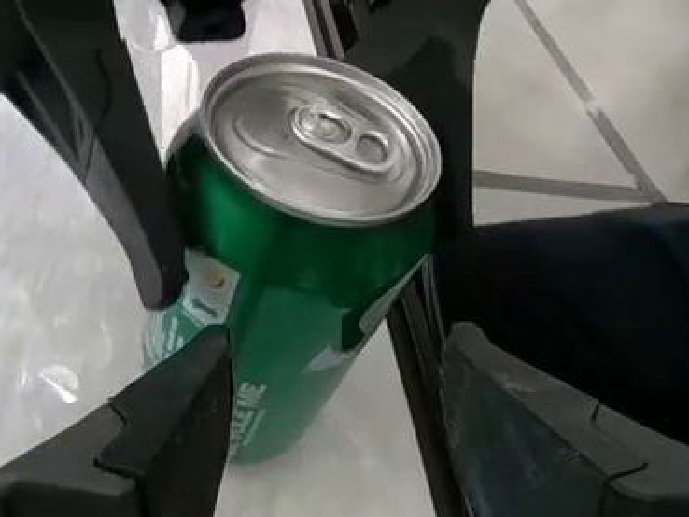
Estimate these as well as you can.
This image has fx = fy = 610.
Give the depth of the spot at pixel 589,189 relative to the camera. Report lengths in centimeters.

Maybe 198 cm.

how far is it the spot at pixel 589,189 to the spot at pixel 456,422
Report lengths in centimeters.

It's about 203 cm.

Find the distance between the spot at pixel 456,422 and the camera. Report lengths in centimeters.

It's about 10 cm away.

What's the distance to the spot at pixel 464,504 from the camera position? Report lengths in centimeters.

Looks like 22 cm.

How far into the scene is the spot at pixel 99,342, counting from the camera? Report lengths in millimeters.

Approximately 217 mm.

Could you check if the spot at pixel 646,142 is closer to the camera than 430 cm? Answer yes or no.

Yes.

